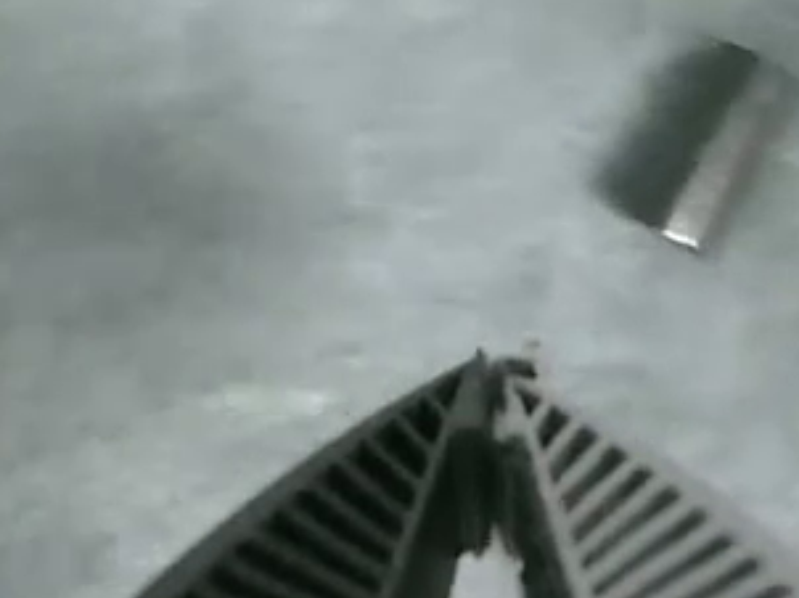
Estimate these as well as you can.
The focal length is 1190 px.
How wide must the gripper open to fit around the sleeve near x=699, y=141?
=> 2.4 centimeters
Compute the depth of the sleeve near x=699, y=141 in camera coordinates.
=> 20.6 centimeters
